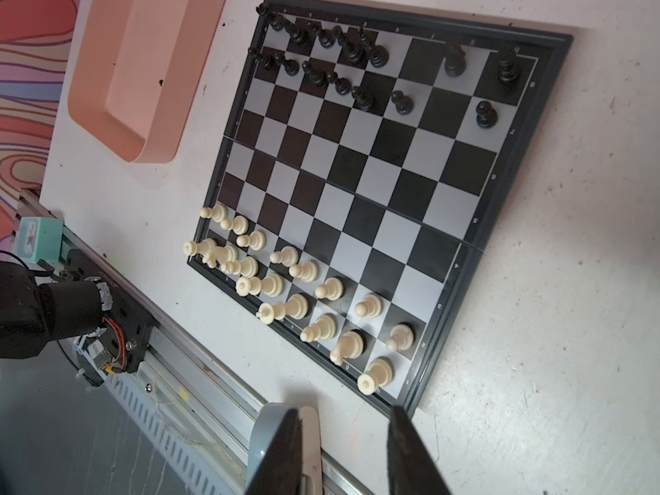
How far is the black chessman at (377,53) from the end of the gripper fingers (cm)?
My estimate: 22.8 cm.
Under 9.2 cm from my fingertips to the black pawn at (484,109)? True or false?
false
side-to-side offset of the board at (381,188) from fingertips
Report lengths in cm.
3.2 cm to the right to line up with the board.
What's the approach distance from the fingertips to the board (cm)?
Something like 17.4 cm.
